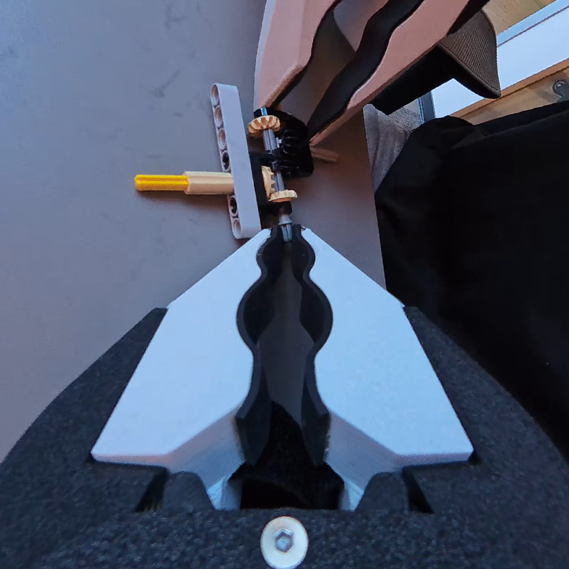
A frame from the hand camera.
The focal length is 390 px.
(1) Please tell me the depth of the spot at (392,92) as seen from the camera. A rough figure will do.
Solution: Roughly 51 centimeters.
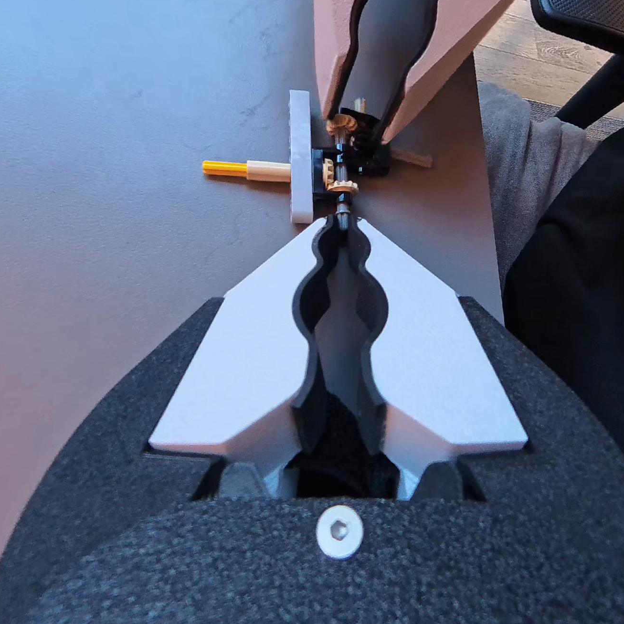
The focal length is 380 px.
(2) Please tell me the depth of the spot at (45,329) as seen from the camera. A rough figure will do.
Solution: Roughly 13 centimeters.
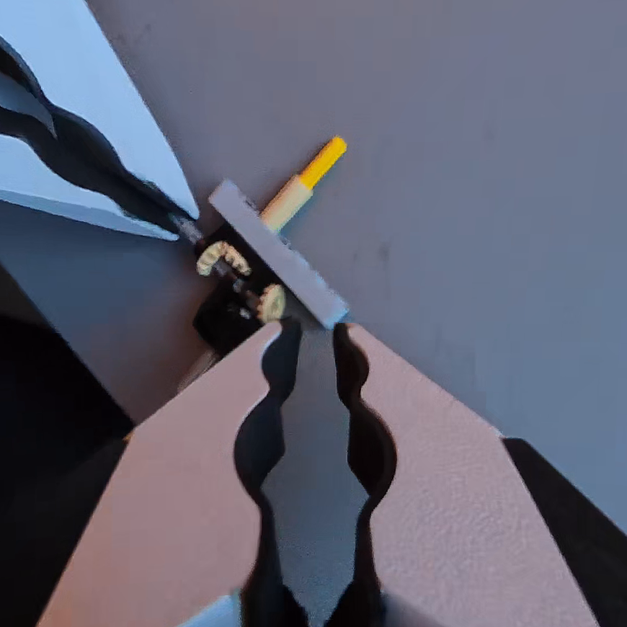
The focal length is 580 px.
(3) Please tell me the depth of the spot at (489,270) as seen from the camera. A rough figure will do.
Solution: Roughly 16 centimeters.
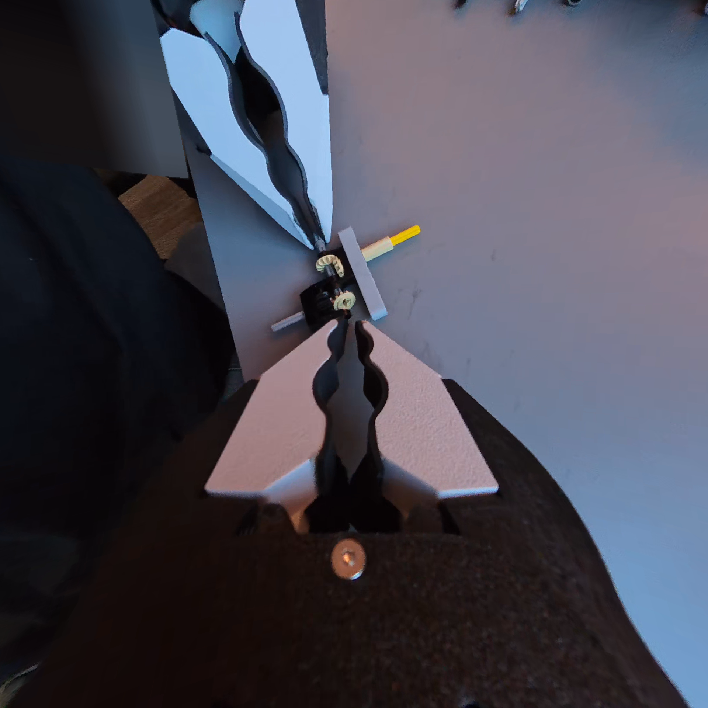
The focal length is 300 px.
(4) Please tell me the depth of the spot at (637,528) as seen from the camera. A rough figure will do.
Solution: Roughly 11 centimeters.
